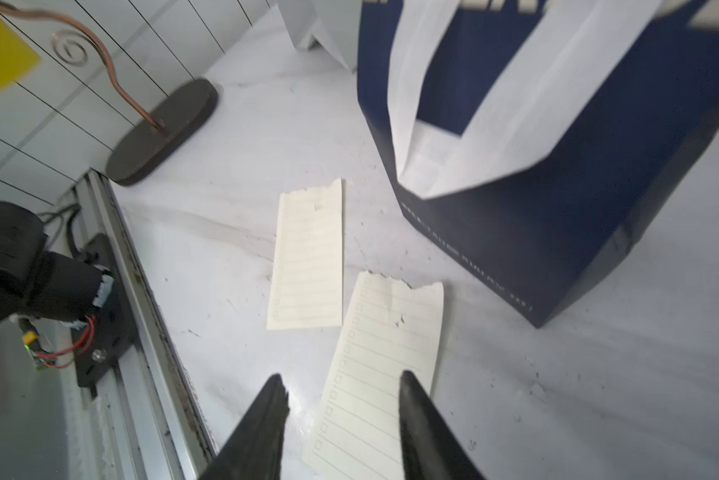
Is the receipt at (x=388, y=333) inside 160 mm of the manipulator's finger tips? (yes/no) yes
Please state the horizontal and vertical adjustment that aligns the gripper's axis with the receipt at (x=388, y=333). right 34 mm, down 68 mm
